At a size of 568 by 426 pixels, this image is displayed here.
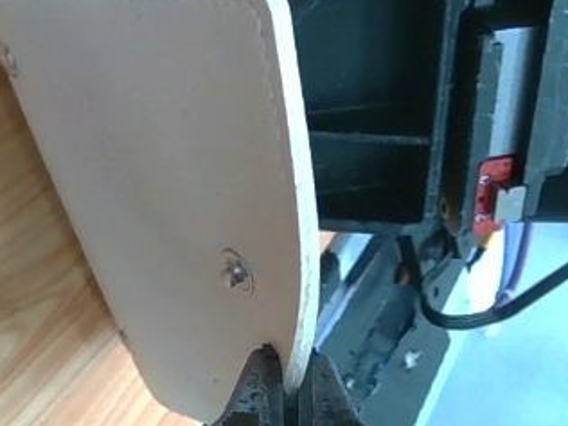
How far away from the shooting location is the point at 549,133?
163 mm

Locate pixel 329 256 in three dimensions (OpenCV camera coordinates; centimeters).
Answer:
(1.9, 1.8, 31.8)

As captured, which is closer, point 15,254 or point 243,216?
point 243,216

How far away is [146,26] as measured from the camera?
0.402 feet

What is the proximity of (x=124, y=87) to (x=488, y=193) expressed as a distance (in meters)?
0.084

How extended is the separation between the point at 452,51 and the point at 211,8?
0.062 metres

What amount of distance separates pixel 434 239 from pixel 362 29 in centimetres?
23.4

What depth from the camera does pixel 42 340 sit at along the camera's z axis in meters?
0.195

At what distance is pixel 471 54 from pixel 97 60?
7.1 cm

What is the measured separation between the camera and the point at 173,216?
0.142m

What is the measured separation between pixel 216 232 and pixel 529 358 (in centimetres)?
50.5

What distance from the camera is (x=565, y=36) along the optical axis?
5.92 inches

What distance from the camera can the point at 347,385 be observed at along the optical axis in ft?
1.083

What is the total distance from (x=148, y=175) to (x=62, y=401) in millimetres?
87

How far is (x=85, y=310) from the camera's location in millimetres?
207

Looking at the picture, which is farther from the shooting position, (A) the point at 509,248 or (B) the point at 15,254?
(A) the point at 509,248

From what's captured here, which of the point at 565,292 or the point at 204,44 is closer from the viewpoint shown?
the point at 204,44

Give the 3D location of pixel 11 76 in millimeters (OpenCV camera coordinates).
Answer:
(-59, -29, 173)

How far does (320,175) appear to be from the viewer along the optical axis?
0.183m

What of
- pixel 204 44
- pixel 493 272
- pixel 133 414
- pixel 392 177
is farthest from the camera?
pixel 493 272

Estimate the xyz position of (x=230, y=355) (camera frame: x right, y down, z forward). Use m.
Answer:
(-0.010, 0.027, 0.145)

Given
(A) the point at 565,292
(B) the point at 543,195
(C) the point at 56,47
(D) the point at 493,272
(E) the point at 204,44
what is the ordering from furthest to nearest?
(A) the point at 565,292
(D) the point at 493,272
(B) the point at 543,195
(C) the point at 56,47
(E) the point at 204,44

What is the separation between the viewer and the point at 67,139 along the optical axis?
0.532 ft
